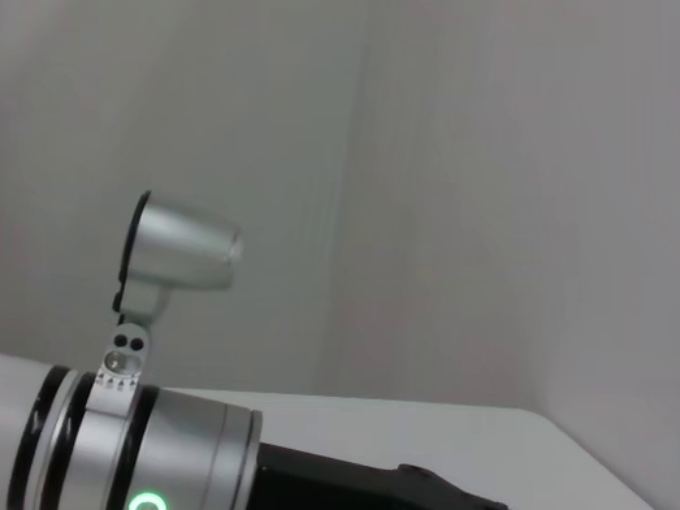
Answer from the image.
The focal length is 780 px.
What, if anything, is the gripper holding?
nothing visible

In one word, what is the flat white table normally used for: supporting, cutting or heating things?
supporting

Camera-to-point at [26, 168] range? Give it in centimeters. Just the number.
112.4

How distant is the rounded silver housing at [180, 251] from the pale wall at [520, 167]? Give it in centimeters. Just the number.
66.1

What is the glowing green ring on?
the silver robot arm

